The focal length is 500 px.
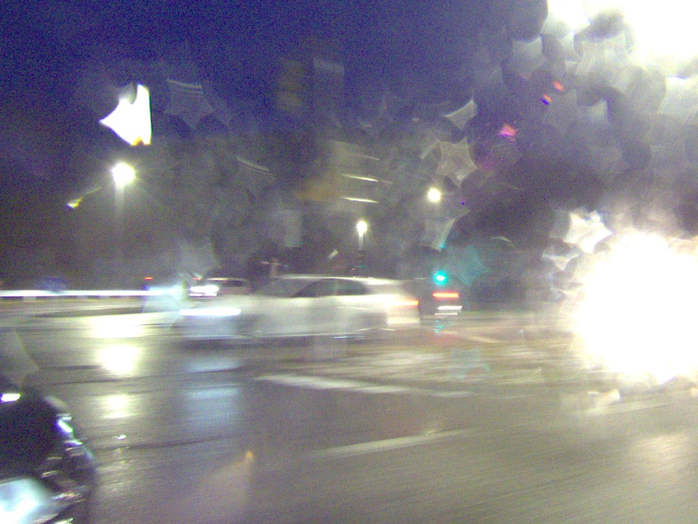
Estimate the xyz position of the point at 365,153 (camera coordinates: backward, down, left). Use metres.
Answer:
(-7.71, -1.59, -0.25)

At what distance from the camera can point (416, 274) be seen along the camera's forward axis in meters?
41.5

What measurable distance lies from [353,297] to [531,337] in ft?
12.9

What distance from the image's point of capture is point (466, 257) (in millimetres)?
38956

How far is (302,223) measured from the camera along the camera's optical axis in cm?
836

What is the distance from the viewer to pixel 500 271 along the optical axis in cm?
2244

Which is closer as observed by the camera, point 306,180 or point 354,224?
point 354,224

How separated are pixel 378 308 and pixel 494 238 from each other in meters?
13.4

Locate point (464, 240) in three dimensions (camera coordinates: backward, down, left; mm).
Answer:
(-40813, -1726, -9600)

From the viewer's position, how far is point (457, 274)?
39039 millimetres

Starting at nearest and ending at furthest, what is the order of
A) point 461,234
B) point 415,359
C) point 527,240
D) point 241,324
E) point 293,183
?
1. point 415,359
2. point 293,183
3. point 241,324
4. point 527,240
5. point 461,234

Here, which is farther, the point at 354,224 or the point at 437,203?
the point at 437,203

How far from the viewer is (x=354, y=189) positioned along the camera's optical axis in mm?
7599

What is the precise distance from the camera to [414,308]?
37.1ft

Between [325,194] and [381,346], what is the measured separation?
2.74m

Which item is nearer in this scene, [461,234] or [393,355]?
[393,355]

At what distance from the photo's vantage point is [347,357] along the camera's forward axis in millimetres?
8020

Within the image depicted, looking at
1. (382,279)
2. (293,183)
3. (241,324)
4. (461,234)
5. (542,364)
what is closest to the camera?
(542,364)

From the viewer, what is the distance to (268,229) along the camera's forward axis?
842cm

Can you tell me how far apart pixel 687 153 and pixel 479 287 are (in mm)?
65428

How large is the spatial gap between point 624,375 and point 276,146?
6.27m

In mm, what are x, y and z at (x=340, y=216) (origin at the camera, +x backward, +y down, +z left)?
(-7832, -682, 115)

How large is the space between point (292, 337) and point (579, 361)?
5500mm
